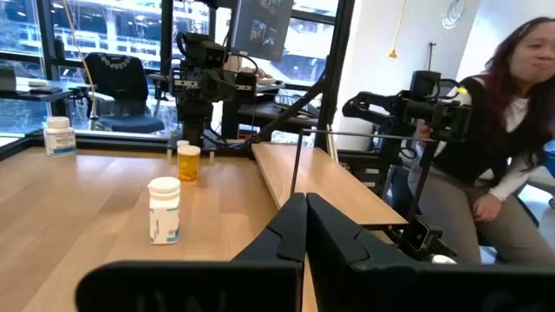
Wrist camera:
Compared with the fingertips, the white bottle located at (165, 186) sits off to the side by 16 centimetres left.
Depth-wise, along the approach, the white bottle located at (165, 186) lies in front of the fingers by 24 centimetres.
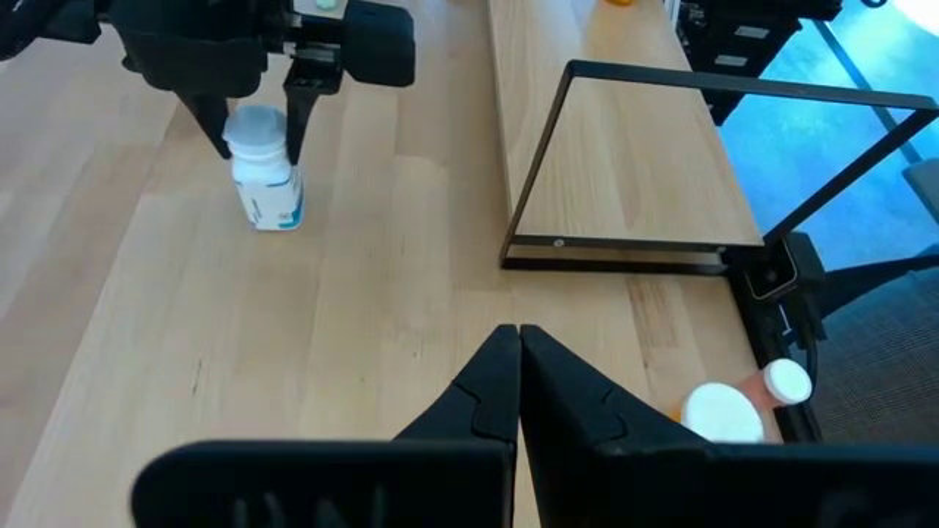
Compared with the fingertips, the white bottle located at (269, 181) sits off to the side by 15 centimetres left.
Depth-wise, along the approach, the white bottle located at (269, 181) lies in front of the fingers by 22 centimetres.
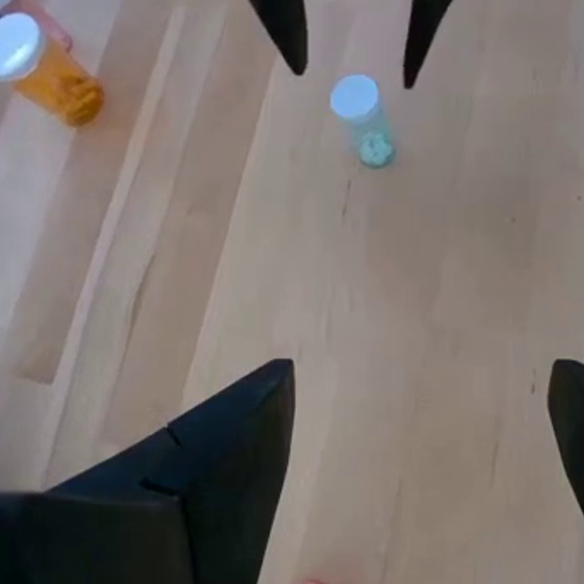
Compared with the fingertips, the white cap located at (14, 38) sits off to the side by 24 centimetres left.
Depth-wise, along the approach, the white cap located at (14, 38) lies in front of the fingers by 28 centimetres.
